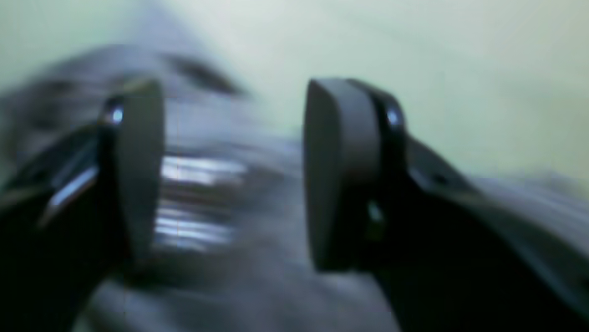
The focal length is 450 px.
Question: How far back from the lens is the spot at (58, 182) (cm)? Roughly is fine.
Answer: Estimated at 7 cm.

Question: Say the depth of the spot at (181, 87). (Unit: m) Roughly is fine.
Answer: It's roughly 0.27 m from the lens.

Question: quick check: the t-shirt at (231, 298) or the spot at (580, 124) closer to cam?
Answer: Looks like the t-shirt at (231, 298).

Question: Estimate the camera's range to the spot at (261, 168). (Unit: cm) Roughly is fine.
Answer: The camera is 25 cm from the spot at (261, 168).

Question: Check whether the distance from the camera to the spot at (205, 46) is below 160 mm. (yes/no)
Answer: no

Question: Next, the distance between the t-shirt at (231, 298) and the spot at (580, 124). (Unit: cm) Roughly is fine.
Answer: Just about 28 cm.

